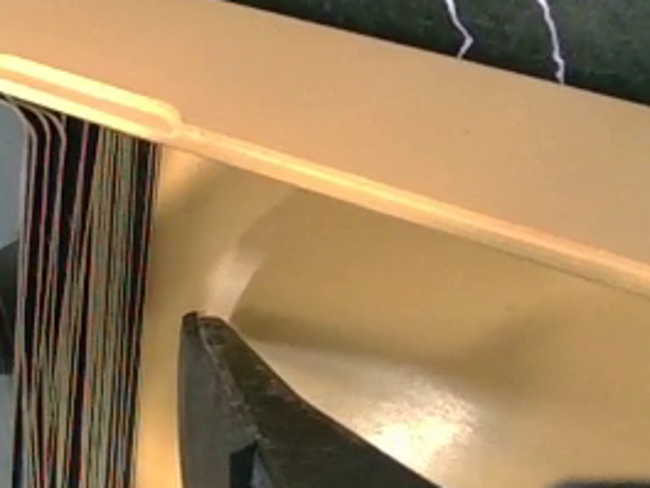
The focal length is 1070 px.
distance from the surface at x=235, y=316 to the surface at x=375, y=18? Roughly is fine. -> Approx. 50 mm
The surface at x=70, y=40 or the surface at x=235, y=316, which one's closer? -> The surface at x=70, y=40
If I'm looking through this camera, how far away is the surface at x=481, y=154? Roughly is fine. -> Approx. 99 mm
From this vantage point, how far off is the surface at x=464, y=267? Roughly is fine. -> Approx. 140 mm
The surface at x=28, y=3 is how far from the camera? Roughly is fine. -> Approx. 121 mm
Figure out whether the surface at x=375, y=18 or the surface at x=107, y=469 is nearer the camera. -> The surface at x=375, y=18
